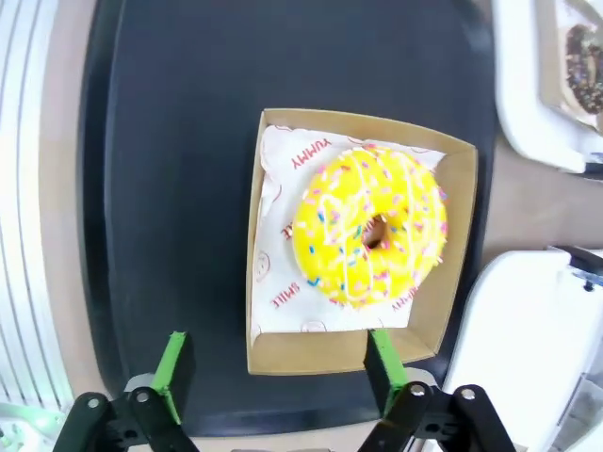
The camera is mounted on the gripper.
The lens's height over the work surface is 8 inches.
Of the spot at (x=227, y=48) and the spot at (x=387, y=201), the spot at (x=227, y=48) is lower.
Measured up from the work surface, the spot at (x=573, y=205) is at 0 inches.
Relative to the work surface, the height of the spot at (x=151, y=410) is 5 inches.
